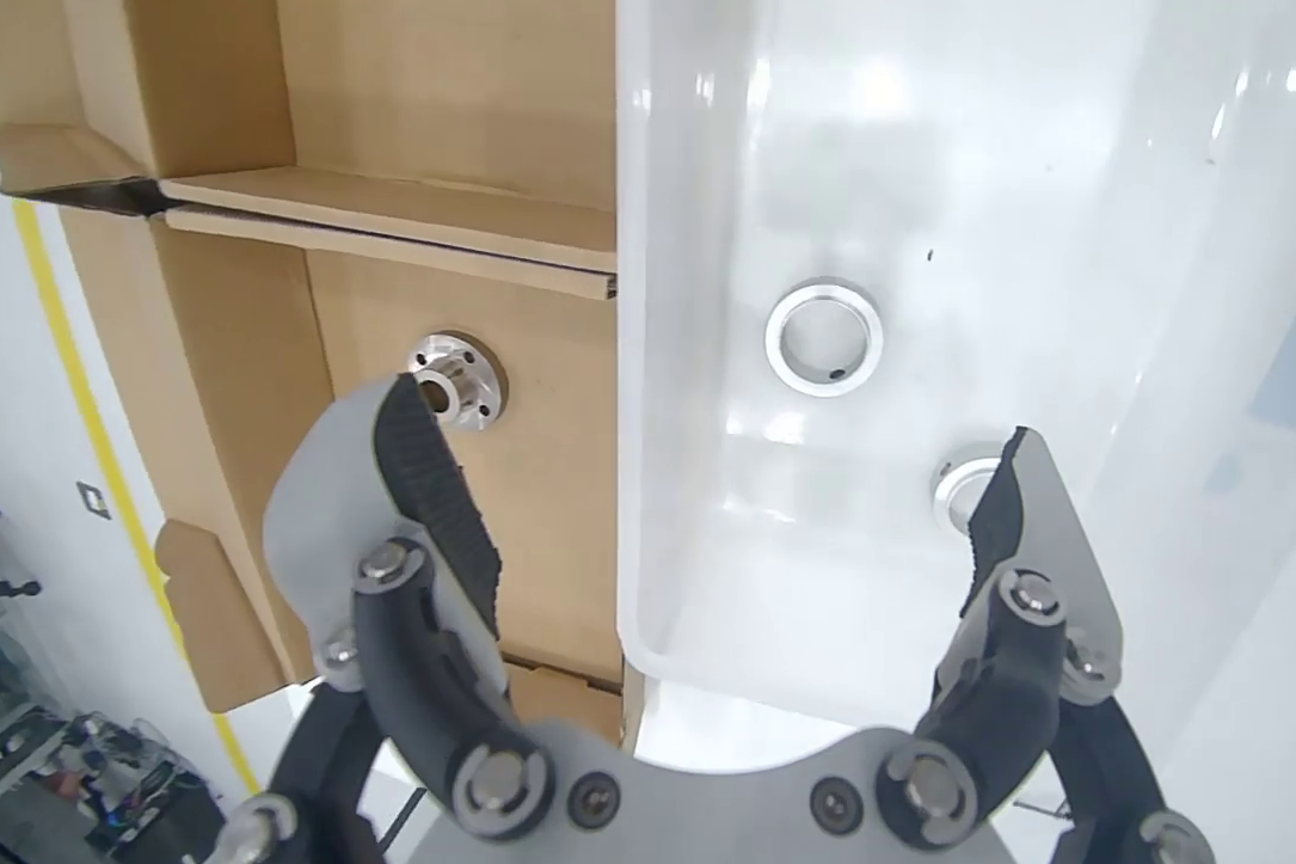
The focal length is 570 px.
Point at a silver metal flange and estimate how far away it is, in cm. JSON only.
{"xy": [460, 380], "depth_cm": 29.1}
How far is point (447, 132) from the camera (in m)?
0.25
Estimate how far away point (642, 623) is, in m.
0.23
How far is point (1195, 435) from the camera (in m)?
0.23
